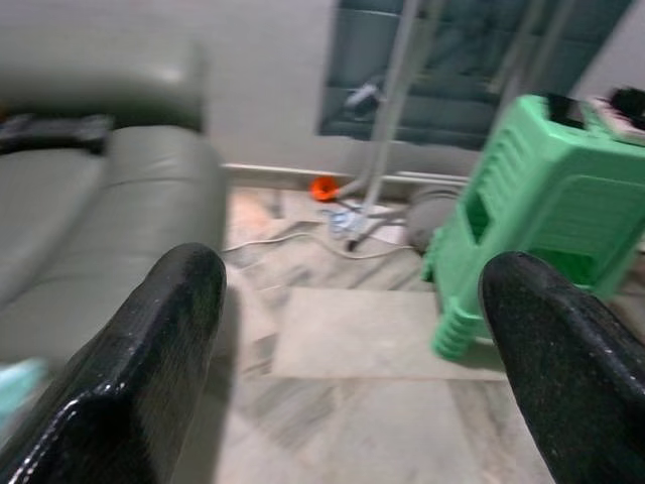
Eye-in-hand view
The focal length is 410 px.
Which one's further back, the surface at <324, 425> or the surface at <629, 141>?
The farther one is the surface at <324, 425>.

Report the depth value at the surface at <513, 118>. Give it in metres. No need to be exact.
Around 0.90 metres.

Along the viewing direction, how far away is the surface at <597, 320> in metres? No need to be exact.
Depth: 0.07 metres.

